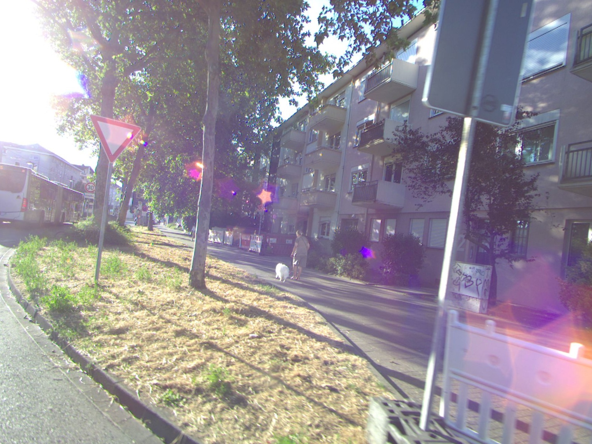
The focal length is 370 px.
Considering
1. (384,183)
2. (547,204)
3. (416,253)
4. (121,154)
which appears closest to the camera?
(121,154)

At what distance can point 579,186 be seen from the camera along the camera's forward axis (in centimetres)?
855

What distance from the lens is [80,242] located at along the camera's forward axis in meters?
13.4

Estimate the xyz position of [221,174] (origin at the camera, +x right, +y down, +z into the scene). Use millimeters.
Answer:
(-7337, -4501, 36093)

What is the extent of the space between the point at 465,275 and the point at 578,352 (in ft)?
10.1

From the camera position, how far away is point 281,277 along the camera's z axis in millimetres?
10618

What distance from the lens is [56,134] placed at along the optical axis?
22.2 metres

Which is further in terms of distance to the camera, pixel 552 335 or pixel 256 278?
pixel 256 278

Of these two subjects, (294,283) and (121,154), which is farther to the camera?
(294,283)

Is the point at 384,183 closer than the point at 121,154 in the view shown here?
No

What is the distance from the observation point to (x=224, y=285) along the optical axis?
813 cm

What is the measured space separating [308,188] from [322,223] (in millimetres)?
4066

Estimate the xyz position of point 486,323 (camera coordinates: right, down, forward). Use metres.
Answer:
(3.98, 2.04, 7.53)

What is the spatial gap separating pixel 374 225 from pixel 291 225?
14.0 metres

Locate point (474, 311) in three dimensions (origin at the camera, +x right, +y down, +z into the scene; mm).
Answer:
(4206, 2026, 8511)

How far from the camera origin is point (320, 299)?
8381mm

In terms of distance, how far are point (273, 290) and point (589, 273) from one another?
6.41 m

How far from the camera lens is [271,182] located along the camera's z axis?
3994cm

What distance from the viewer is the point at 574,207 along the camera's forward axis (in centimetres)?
998

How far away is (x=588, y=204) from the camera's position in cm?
965

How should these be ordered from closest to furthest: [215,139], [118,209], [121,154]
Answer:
[121,154]
[215,139]
[118,209]

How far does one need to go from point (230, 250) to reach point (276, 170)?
12.1m

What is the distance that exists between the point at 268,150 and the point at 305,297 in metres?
26.6
